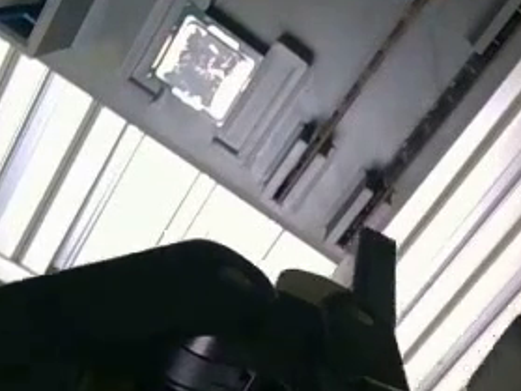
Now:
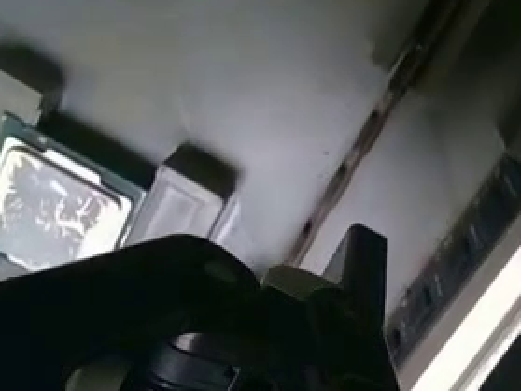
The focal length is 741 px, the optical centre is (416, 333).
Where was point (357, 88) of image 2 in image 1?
[391, 8]
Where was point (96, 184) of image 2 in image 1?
[235, 49]
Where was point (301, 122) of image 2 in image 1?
[356, 25]
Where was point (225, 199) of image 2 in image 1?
[308, 66]
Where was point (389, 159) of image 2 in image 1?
[406, 52]
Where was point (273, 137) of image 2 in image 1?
[339, 33]
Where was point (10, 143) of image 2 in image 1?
[189, 19]
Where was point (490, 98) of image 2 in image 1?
[463, 22]
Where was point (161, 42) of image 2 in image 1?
out of view
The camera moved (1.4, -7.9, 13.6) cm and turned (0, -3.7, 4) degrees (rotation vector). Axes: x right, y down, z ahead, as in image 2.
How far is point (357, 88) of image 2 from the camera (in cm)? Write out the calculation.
In image 1: (391, 8)
Lens distortion: small
Without the rotation = (391, 8) rotated by (0, 3.7, -4) degrees = (416, 9)
Shift in y = 9 − 88 = -79 px
Pixels from centre = 9 − 333 = -324 px
Depth = (focal length × move down − pixels from centre × move ahead) / shift = (741 × (-7.9) − (-324) × 13.6) / (-79) = (-5853.9 − (-4406.4)) / (-79) = -1447.5 / (-79) = 18.3 cm
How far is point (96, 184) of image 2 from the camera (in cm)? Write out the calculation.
In image 1: (235, 49)
Lens distortion: small
Without the rotation = (235, 49) rotated by (0, 3.7, -4) degrees = (266, 65)
Shift in x = 266 − 96 = 170 px
Pixels from centre = 266 − 416 = -150 px
Depth = (focal length × move right − pixels from centre × move ahead) / shift = (741 × 1.4 − (-150) × 13.6) / 170 = (1037.4 − (-2040)) / 170 = 3077.4 / 170 = 18.1 cm
